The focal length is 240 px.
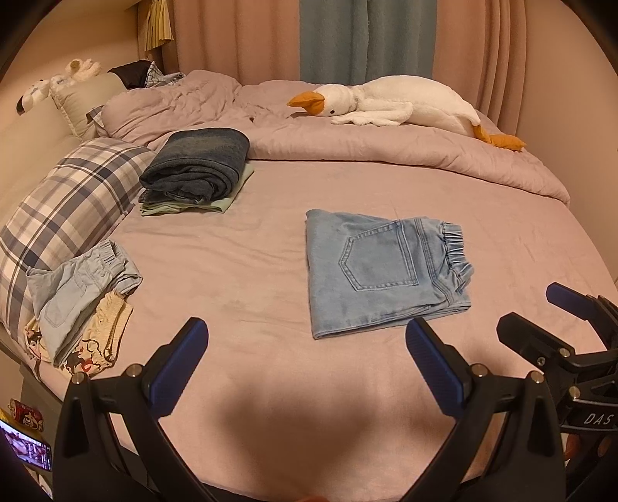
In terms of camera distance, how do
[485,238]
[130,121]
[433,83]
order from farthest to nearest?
[433,83]
[130,121]
[485,238]

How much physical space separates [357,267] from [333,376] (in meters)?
0.150

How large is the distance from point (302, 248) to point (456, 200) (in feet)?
1.251

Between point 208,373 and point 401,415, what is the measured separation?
220mm

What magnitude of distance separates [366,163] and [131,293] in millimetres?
599

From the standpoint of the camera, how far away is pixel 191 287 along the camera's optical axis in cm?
31.9

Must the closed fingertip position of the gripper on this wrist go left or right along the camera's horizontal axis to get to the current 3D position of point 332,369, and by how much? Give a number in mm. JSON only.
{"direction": "right", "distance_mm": 25}

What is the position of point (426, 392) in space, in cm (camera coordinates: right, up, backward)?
(13.1, -15.8, -20.9)

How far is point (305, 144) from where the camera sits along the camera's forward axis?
0.558 meters

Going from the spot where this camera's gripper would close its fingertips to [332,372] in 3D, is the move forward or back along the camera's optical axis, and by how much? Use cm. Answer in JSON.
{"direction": "forward", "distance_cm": 10.6}

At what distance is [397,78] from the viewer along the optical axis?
64.7cm

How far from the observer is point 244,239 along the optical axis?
388 millimetres

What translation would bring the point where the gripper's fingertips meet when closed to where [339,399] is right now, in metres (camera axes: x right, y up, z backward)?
(0.031, -0.121, -0.083)

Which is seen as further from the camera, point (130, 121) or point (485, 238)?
point (130, 121)

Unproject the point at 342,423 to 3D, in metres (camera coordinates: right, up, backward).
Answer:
(0.034, -0.175, -0.195)

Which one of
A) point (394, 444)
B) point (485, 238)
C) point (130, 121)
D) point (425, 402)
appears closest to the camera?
point (394, 444)

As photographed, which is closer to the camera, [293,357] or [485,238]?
[293,357]

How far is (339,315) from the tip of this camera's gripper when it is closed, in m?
0.140

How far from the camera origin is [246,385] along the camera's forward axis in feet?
0.737

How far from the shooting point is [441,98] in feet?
1.928

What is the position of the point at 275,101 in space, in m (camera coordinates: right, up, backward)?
(-0.139, 0.620, -0.830)

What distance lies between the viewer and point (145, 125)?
553mm

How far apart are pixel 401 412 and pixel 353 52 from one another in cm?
144.1

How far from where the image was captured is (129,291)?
309 millimetres

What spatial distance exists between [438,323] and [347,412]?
0.162 m

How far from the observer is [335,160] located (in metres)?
0.588

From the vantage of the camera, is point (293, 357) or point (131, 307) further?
point (131, 307)
